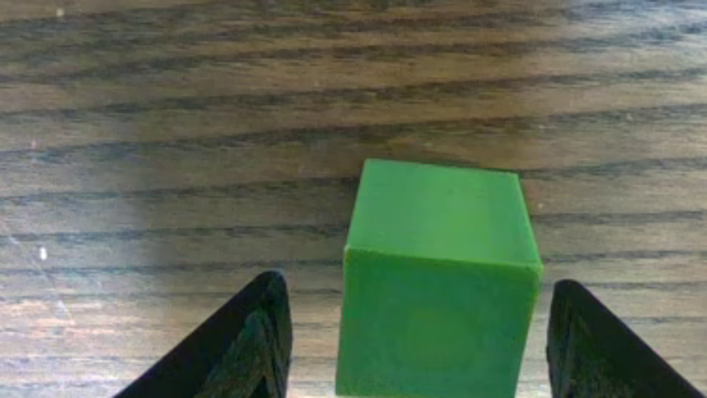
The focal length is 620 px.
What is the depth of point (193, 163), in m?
0.104
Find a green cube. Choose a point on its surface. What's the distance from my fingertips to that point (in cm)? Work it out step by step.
Where the fingertips would meet: at (422, 304), depth ~ 9.8 cm
Green cube: at (442, 257), depth ~ 8.0 cm
Ahead = object depth - fingertip depth = 8.0 - 9.8 = -1.8 cm
Right of the fingertips ~ 0.3 cm
Down from the fingertips ~ -1.1 cm
Straight-line distance = sqrt(ahead**2 + right**2 + down**2) = sqrt((-1.8)**2 + 0.3**2 + (-1.1)**2) = 2.1 cm
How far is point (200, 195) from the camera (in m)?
0.106
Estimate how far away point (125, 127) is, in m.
0.101
